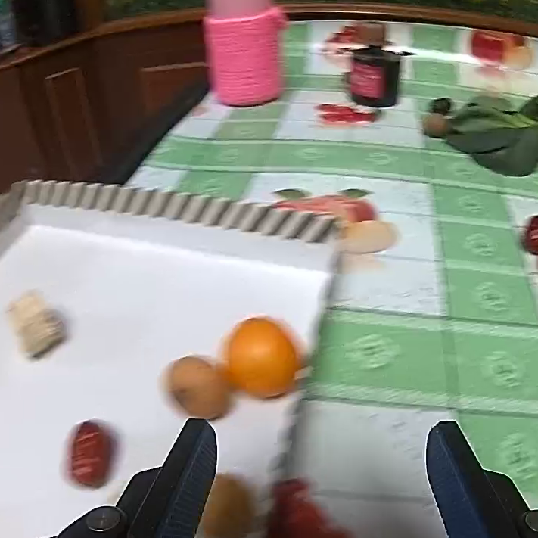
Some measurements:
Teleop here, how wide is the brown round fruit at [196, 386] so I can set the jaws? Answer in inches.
1.0 inches.

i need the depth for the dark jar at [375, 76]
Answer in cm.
43.4 centimetres.

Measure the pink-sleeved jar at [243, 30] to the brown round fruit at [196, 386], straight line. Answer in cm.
37.9 centimetres.

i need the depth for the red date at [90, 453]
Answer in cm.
16.5 centimetres.

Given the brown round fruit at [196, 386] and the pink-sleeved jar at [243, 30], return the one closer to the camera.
The brown round fruit.

